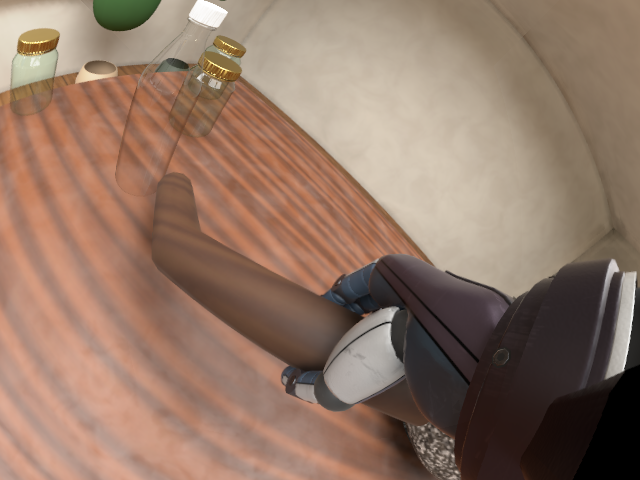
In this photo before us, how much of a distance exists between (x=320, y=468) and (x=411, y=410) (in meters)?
0.20

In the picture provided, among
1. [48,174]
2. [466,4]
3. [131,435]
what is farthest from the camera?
[466,4]

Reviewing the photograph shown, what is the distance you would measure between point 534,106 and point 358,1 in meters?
2.22

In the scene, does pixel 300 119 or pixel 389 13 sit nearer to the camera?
pixel 389 13

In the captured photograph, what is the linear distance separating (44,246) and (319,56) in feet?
9.89

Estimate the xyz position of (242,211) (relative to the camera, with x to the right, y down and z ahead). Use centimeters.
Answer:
(-11.1, -4.1, 35.7)

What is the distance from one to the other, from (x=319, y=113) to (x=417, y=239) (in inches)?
77.04

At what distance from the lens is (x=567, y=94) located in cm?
151.0

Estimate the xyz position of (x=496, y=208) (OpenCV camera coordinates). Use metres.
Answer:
(2.126, -0.379, 2.575)

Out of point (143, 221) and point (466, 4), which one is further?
point (466, 4)

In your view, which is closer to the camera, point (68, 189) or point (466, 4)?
point (68, 189)

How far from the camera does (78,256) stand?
0.552 feet

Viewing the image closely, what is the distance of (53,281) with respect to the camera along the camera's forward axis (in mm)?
139

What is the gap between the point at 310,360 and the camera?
11.3cm

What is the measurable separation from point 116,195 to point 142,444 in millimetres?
257

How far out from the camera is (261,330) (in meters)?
0.12

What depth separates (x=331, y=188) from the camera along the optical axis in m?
0.59

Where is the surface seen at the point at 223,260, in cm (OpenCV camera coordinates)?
(-5.6, 1.2, 14.2)

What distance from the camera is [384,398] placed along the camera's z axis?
0.331ft

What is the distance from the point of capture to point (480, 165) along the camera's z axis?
2415 millimetres

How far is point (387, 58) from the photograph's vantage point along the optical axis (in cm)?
216.4

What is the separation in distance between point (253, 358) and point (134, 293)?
138 millimetres

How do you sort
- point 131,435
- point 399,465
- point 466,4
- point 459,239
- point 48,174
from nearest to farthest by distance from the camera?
point 131,435
point 48,174
point 399,465
point 466,4
point 459,239
